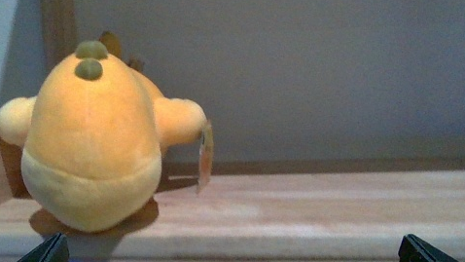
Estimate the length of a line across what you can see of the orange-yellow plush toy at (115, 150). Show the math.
Physical size ~ 11.6 cm
Edges: (67, 56), (143, 205)
Size in the image = sqrt((143 - 67)**2 + (205 - 56)**2) = 167 px
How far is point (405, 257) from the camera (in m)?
0.099
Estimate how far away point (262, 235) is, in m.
0.263
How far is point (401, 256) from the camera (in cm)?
10.1
